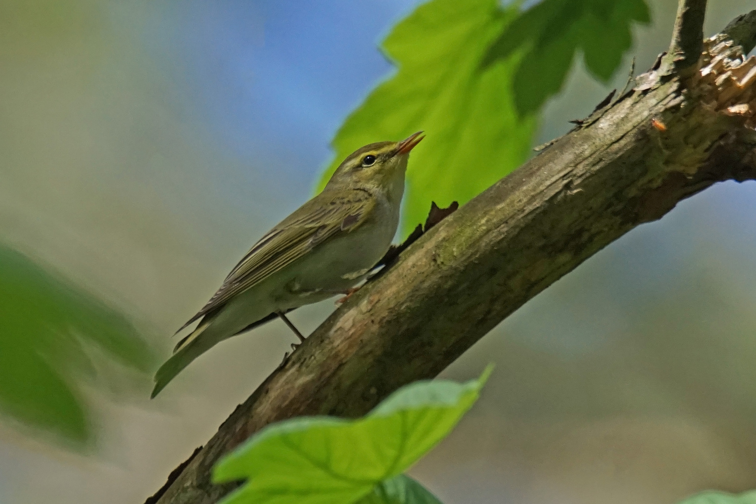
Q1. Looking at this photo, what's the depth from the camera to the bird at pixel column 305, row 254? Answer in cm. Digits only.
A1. 32.1

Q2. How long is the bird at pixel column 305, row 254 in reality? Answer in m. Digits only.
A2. 0.115

